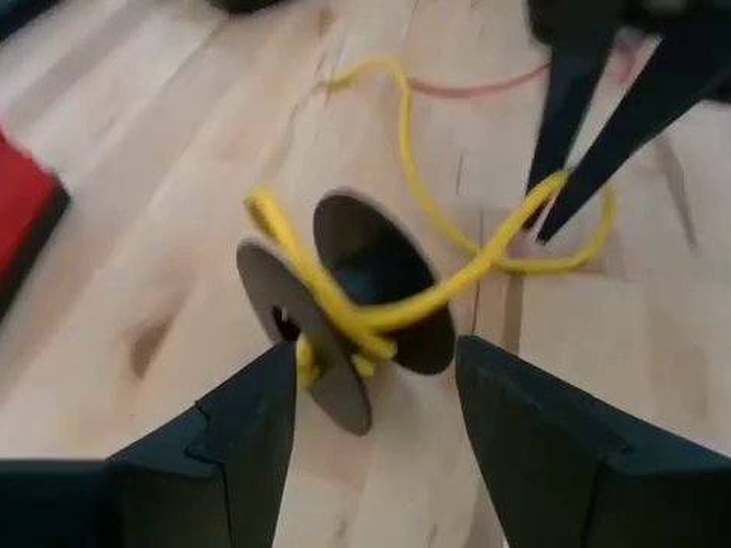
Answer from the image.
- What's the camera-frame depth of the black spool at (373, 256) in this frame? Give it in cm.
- 15.7 cm
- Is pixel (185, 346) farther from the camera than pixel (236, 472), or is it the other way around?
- pixel (185, 346)
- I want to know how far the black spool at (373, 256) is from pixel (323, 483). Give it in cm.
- 7.4 cm
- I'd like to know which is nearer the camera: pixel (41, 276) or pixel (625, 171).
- pixel (41, 276)
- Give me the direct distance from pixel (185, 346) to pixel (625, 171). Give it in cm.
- 23.1 cm
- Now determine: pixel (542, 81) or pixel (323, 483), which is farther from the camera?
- pixel (542, 81)
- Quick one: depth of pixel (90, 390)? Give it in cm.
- 17.0 cm
